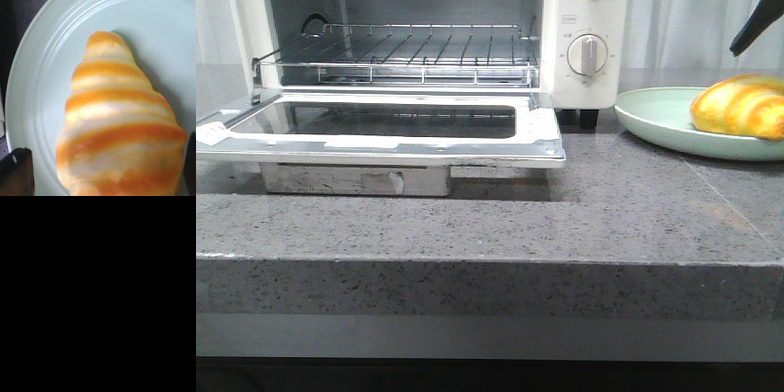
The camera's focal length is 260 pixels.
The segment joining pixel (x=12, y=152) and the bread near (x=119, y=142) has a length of 5.1 centimeters.
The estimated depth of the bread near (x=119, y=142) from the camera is 13.0 centimeters.
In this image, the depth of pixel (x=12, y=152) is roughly 10.8 centimeters.
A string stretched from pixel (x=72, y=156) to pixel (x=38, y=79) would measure 11.1 centimeters.
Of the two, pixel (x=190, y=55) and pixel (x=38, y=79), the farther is pixel (x=38, y=79).
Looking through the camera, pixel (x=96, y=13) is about 21.5 centimeters away.
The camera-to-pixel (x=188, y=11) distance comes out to 17.2 centimeters.
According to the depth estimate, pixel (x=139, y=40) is 19.6 centimeters from the camera.
